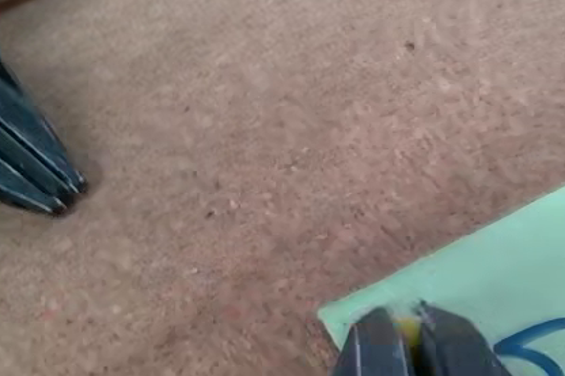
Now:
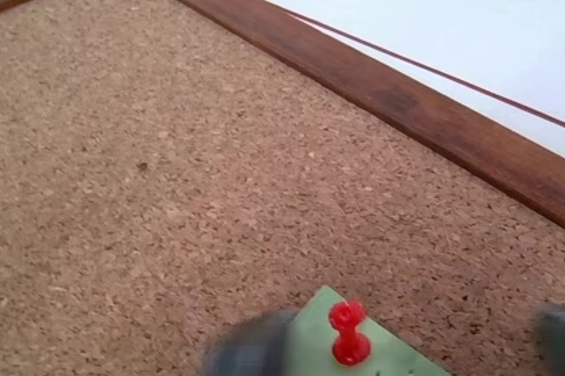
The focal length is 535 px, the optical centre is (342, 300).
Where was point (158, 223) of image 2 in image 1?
[433, 95]
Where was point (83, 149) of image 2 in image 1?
[352, 29]
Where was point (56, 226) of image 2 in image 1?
[339, 91]
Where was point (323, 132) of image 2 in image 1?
out of view
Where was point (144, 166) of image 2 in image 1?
[412, 46]
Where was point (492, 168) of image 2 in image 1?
out of view
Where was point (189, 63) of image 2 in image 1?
out of view
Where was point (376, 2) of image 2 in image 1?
out of view
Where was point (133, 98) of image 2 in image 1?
out of view
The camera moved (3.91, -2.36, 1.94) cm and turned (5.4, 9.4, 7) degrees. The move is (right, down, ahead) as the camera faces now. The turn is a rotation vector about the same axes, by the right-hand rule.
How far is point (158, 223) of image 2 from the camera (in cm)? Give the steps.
Match in image 1: (433, 95)
Lens distortion: small
With the camera's turn undone = (433, 95) rotated by (-5.4, -9.4, -7) degrees = (322, 149)
Parallax in x = 322 - 158 = 164 px
Pixels from centre = 322 - 342 = -20 px
Depth = (focal length * move right - pixels from centre * move ahead) / parallax = (535 * 3.91 - (-20) * 1.94) / 164 = (2091.85 - (-38.8)) / 164 = 2130.65 / 164 = 13.0 cm
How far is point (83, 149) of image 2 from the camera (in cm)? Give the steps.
Match in image 1: (352, 29)
Lens distortion: small
With the camera's turn undone = (352, 29) rotated by (-5.4, -9.4, -7) degrees = (236, 92)
Parallax in x = 236 - 83 = 153 px
Pixels from centre = 236 - 342 = -106 px
Depth = (focal length * move right - pixels from centre * move ahead) / parallax = (535 * 3.91 - (-106) * 1.94) / 153 = (2091.85 - (-205.64)) / 153 = 2297.49 / 153 = 15.0 cm
